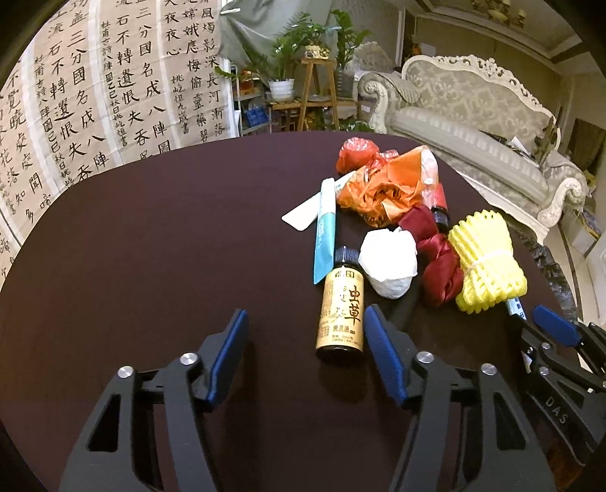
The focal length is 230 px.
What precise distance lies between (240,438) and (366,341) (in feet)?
0.28

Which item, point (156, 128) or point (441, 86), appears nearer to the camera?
point (156, 128)

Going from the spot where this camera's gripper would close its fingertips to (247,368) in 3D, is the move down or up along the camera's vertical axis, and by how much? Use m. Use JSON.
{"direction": "down", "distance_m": 0.027}

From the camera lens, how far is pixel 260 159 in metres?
0.28

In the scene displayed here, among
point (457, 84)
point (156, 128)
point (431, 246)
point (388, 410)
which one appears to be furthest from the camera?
point (457, 84)

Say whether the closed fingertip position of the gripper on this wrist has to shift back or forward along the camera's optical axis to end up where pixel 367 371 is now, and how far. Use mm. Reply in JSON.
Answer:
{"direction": "back", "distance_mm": 18}

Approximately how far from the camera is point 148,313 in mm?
129

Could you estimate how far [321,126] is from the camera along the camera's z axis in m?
1.39

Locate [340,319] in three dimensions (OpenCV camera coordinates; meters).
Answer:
(0.017, 0.032, 0.112)

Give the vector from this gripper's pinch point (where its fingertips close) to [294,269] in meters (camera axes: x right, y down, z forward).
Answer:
(-0.007, -0.025, 0.029)

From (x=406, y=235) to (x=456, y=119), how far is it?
2141 mm

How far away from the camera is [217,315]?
13.3 centimetres

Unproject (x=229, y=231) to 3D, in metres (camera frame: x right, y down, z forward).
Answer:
(-0.064, -0.020, 0.185)

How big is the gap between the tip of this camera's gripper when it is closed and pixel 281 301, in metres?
0.02

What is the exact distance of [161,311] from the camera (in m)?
0.13

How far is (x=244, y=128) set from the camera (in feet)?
4.51

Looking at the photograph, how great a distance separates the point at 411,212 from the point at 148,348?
7.66 inches

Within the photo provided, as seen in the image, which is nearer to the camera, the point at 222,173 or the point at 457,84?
the point at 222,173

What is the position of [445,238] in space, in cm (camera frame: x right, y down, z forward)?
(9.3, -1.1, 13.5)

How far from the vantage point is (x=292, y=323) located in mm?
132

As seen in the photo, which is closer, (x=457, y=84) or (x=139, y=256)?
(x=139, y=256)

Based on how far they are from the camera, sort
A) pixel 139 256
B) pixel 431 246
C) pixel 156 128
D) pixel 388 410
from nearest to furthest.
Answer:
pixel 388 410 < pixel 431 246 < pixel 139 256 < pixel 156 128

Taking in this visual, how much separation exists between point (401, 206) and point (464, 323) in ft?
0.32

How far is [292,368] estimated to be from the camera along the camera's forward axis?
0.373 feet

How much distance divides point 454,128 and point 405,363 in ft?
5.56

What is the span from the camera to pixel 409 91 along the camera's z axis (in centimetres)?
141.2

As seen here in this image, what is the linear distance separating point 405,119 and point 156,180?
64.13 inches
